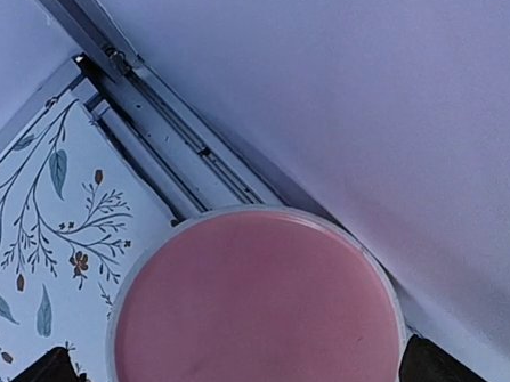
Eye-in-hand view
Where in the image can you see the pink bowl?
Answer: (257,328)
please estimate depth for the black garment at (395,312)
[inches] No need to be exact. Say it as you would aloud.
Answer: no black garment visible
